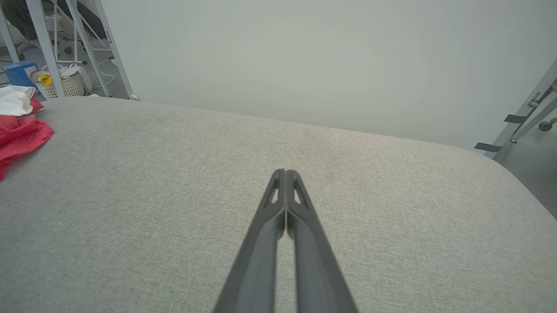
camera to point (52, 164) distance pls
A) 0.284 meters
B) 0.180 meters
A
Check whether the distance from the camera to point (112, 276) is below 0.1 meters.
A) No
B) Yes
A
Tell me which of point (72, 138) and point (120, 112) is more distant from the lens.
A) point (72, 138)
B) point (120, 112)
B
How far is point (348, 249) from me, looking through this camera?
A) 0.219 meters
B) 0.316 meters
A
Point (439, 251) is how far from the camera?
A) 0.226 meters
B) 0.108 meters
A
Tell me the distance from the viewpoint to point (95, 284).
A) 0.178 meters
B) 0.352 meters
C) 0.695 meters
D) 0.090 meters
A
